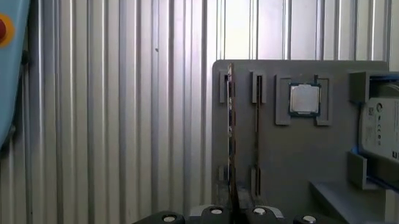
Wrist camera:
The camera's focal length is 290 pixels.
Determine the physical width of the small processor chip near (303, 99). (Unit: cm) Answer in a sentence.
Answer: Side to side, the width of the small processor chip near (303, 99) is about 3.3 centimeters.
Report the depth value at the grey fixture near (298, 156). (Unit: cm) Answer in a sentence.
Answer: The distance from the camera to the grey fixture near (298, 156) is 34.1 centimeters.
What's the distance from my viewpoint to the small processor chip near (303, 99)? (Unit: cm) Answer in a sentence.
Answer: The camera sees the small processor chip near (303, 99) at a depth of 32.6 centimeters.
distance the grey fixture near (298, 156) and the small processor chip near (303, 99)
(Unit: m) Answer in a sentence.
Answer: distance from the grey fixture near (298, 156) to the small processor chip near (303, 99) is roughly 0.068 meters
